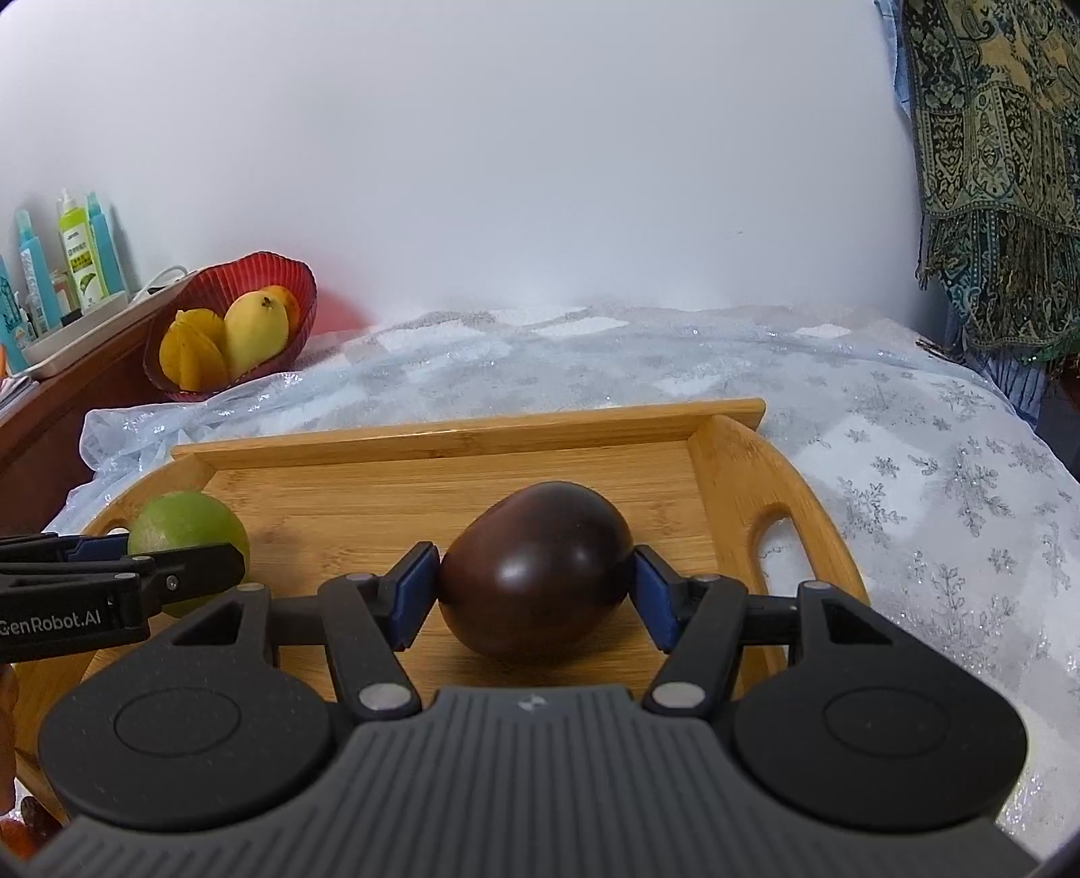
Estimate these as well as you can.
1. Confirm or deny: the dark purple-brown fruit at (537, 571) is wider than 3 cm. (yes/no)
Yes
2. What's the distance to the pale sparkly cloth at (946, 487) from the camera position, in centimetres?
20.4 cm
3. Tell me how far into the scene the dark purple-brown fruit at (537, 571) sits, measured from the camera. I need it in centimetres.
12.0 cm
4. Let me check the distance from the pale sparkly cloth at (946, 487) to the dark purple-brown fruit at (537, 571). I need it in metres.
0.237 m
